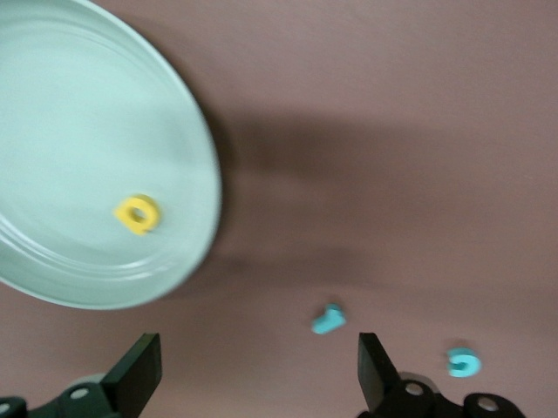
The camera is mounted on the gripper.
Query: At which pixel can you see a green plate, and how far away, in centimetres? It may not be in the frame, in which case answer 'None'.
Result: <105, 297>, 24.0 cm
